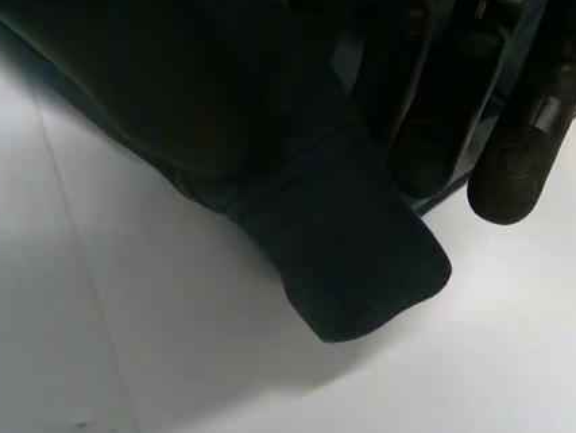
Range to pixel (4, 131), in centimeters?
Around 12.9 centimeters.
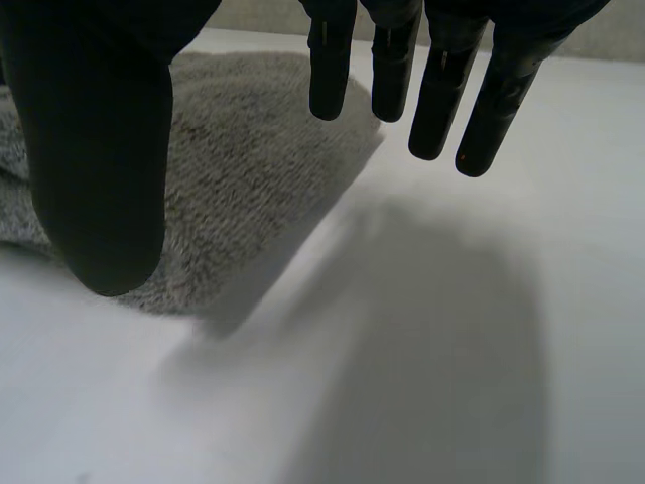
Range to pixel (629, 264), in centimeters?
Around 17.9 centimeters.
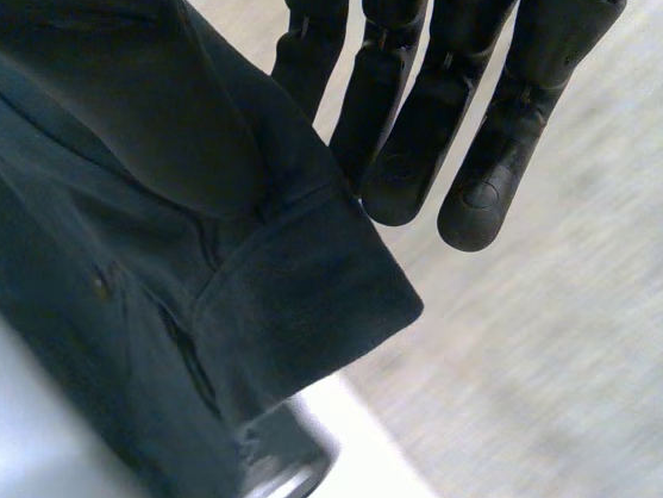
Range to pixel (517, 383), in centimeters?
Around 54.5 centimeters.
